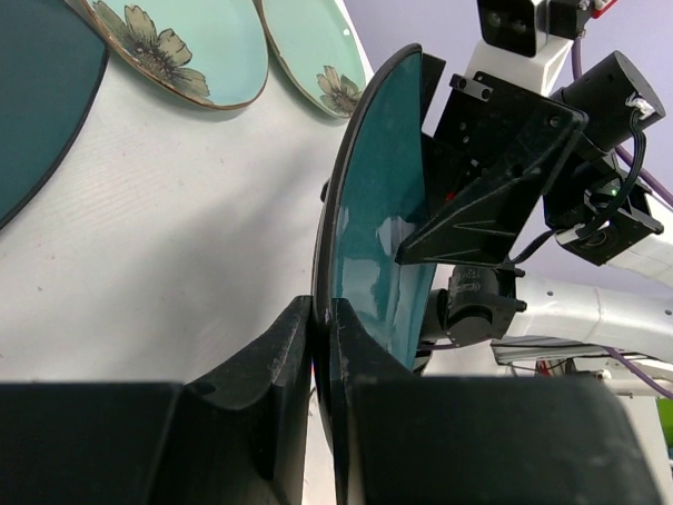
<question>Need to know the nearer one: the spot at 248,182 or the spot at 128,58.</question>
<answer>spot at 128,58</answer>
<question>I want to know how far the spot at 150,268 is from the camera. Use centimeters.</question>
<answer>30.0</answer>
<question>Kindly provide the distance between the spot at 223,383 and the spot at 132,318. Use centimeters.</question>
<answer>23.5</answer>
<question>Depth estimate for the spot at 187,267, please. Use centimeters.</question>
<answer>32.4</answer>
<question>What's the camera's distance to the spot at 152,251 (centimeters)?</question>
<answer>30.4</answer>
